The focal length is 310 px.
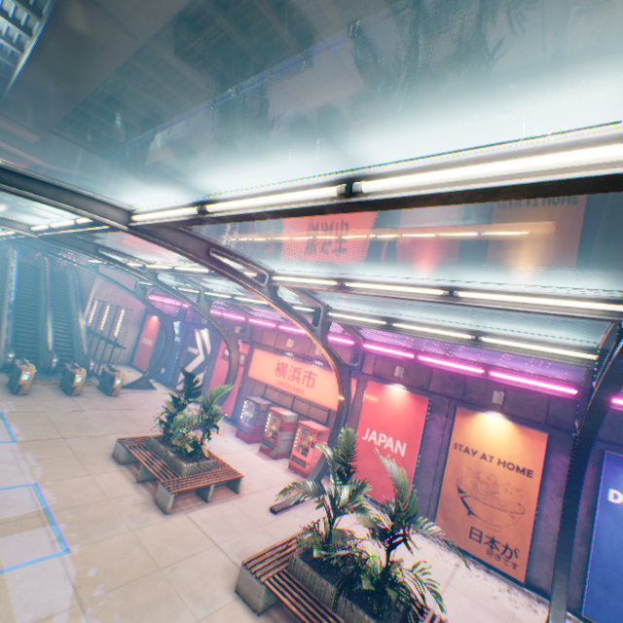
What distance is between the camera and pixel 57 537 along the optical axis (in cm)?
688

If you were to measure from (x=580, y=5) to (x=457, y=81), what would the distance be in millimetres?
4551

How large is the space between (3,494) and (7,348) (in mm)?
13311

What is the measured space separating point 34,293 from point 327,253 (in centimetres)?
4374

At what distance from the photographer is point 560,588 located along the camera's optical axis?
7.38 meters

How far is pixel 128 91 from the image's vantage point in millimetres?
15602

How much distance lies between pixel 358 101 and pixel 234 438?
16.4m

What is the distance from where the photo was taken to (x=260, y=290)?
8273 mm

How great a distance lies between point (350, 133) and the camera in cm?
1430

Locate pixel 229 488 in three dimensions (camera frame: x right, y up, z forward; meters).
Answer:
(-2.83, -6.09, 10.73)

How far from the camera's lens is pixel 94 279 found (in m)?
24.2

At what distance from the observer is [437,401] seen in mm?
11680

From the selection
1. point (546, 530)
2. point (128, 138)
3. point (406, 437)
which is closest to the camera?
point (546, 530)

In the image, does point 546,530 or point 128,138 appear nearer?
point 546,530

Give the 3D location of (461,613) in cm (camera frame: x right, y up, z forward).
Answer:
(367, -738, 761)

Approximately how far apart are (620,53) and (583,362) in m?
7.22

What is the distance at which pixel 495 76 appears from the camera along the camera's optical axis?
10.5 m

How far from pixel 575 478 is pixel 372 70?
1455cm

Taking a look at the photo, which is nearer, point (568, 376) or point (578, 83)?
point (578, 83)

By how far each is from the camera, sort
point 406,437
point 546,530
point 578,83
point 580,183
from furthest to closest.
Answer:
point 406,437, point 546,530, point 578,83, point 580,183

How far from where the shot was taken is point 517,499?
9570mm

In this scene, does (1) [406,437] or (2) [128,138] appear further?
(2) [128,138]

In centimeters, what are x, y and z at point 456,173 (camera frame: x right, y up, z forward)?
(101, 96, 218)
